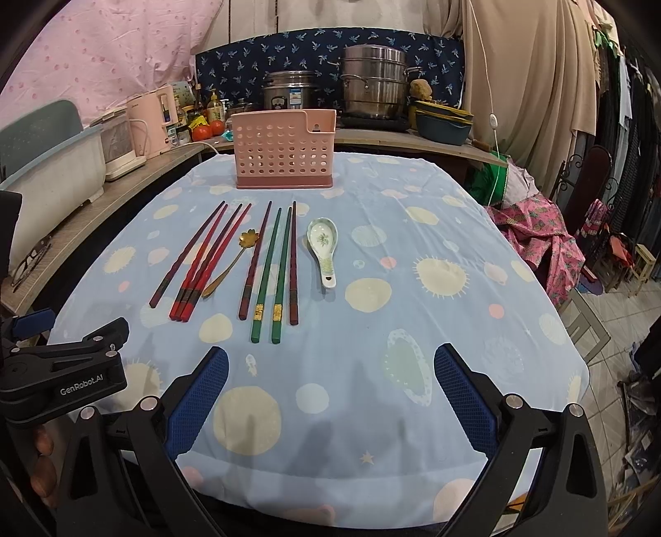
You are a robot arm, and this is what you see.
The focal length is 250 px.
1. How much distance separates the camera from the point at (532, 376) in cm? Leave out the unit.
17.5
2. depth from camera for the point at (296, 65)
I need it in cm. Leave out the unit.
96.3
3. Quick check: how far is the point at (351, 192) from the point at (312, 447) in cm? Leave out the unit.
39.1
